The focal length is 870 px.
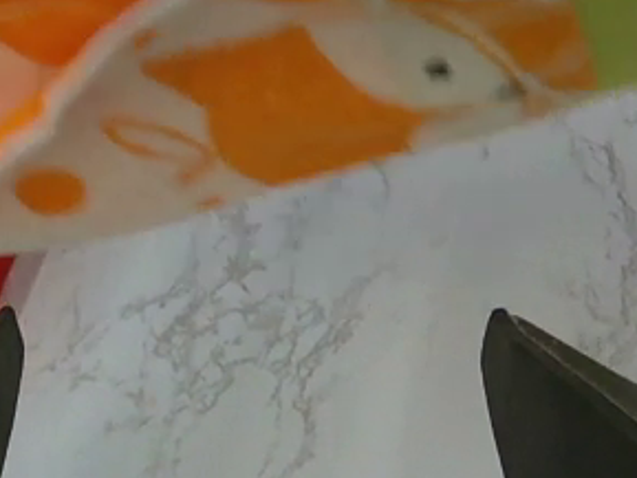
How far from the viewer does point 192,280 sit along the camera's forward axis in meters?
0.603

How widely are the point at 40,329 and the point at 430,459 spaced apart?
0.325 metres

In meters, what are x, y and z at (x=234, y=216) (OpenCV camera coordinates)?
(-0.060, -0.016, 0.613)

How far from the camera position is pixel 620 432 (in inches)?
3.80

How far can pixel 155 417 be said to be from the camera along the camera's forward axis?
0.567 meters

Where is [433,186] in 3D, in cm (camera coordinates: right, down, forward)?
(7.2, -3.4, 55.3)

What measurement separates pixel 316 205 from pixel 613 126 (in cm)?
19.3

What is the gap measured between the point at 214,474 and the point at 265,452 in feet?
0.118

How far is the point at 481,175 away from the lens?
1.776ft

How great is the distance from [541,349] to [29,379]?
0.566m

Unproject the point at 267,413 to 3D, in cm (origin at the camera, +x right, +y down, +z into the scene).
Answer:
(-3.2, 10.7, 53.2)

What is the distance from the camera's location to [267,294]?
1.874 feet

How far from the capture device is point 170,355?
58.3cm

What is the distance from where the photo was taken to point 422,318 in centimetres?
51.6

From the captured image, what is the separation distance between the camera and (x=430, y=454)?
47.8cm

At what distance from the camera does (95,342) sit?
2.023ft

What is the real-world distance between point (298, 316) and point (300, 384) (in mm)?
45

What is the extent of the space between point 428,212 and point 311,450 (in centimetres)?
16.3
